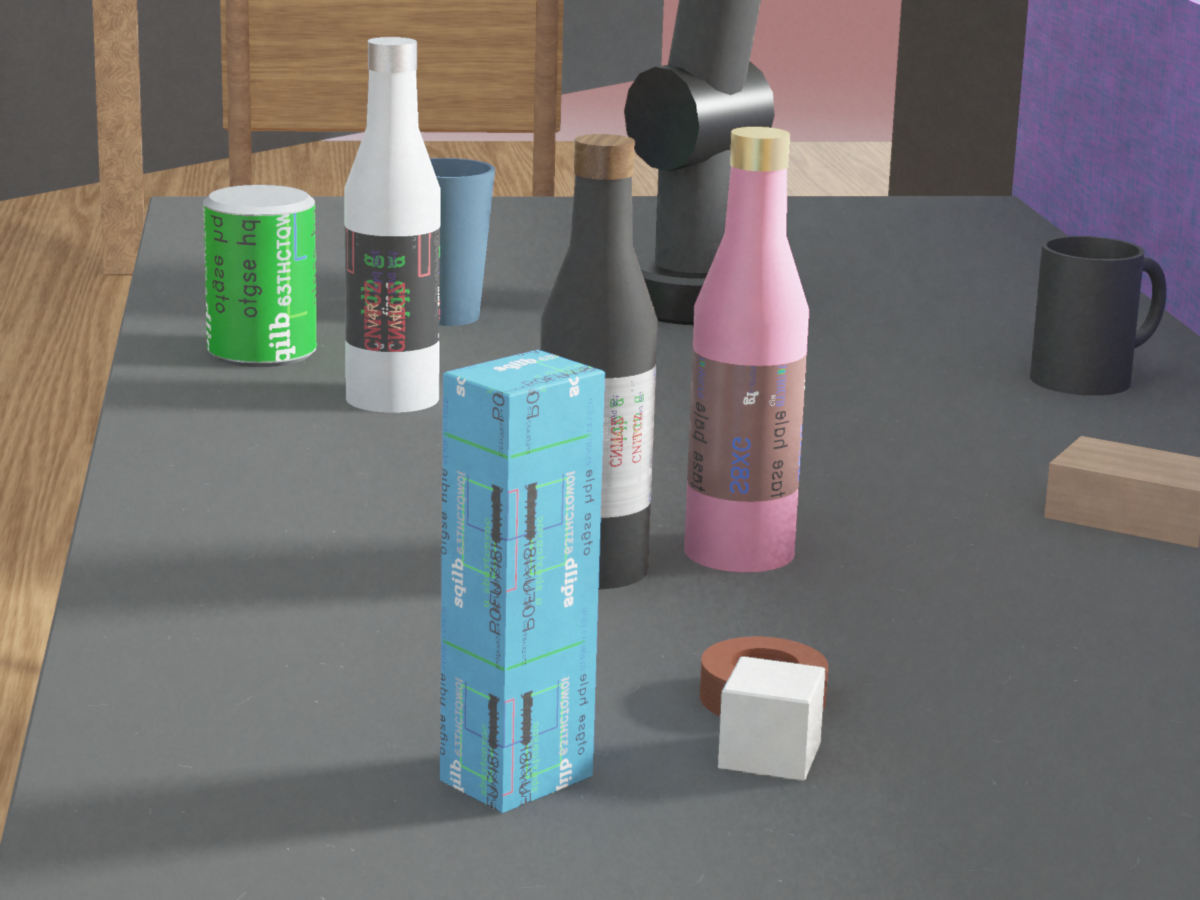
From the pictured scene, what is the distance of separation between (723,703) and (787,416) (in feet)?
0.83

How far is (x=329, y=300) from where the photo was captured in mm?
1753

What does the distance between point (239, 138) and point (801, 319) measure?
180.9cm

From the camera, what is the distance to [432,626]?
1.18m

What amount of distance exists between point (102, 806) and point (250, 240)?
2.088 ft

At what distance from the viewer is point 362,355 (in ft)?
4.91

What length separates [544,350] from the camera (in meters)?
1.21

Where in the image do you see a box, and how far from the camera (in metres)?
(519, 576), 0.962 metres

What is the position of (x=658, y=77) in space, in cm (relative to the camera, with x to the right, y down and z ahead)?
(4.2, -26.5, 167.8)

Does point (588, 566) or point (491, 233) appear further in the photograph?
point (491, 233)

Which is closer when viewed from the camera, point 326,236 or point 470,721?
point 470,721

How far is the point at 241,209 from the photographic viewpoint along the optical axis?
1.55 metres

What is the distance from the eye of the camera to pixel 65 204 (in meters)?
5.21

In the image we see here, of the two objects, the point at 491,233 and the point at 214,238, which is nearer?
the point at 214,238

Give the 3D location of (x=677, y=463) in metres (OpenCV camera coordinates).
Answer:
(0.047, 0.008, 1.425)

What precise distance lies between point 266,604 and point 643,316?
0.24 m

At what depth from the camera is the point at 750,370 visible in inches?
48.18

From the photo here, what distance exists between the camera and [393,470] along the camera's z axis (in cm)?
139.9
